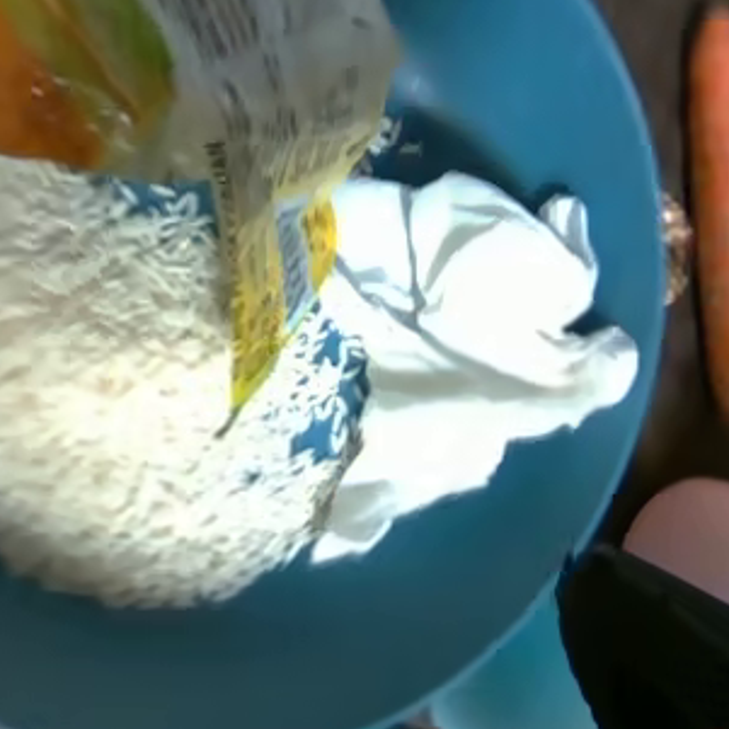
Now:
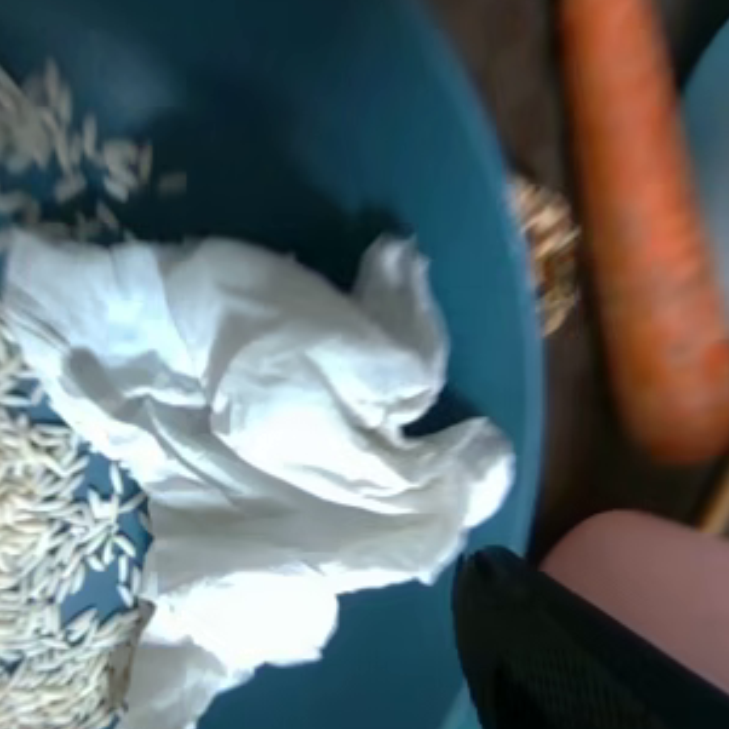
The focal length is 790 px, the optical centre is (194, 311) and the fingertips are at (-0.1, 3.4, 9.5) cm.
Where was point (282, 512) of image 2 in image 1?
[466, 381]
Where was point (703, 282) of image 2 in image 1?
out of view
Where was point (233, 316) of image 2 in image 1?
[460, 224]
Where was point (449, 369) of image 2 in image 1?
[596, 294]
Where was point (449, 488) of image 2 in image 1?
[591, 366]
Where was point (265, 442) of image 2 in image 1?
[465, 324]
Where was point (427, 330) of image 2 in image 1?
[586, 254]
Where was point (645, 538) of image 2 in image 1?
out of view
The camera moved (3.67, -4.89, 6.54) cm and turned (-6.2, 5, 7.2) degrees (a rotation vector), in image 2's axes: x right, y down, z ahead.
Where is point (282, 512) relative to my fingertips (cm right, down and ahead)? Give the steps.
In image 1: (466, 381)
Lens distortion: small
With the camera's turn undone = (466, 381) rotated by (6.2, -5, -7.2) degrees = (392, 265)
Shift in y = 265 - 512 = -247 px
Pixels from centre = 265 - 311 = -46 px
Depth = (focal length * move down - pixels from centre * move ahead) / shift = (790 * (-4.89) - (-46) * 6.54) / (-247) = (-3863.1 - (-300.84)) / (-247) = -3562.26 / (-247) = 14.4 cm
Right of the camera = (x - centre x) * depth / focal length = (282 - 194) * 14.4 / 790 = 1.6 cm
Down from the camera = (y - centre y) * depth / focal length = (512 - 311) * 14.4 / 790 = 3.7 cm
Offset = (right, down, depth) - fingertips = (1.6, 3.7, 14.4) - (-0.1, 3.4, 9.5) = (1.7, 0.3, 4.9) cm
Between the fingers? no
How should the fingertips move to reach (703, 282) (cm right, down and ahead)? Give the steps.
In image 1: out of view, so can't triangulate
Depth ~ 18.2 cm
Right of the camera ~ 11.9 cm
Down from the camera ~ -0.7 cm
Offset = (right, down, depth) - fingertips = (11.9, -0.7, 18.2) - (-0.1, 3.4, 9.5) = (12.0, -4.1, 8.7) cm
Between the fingers? no
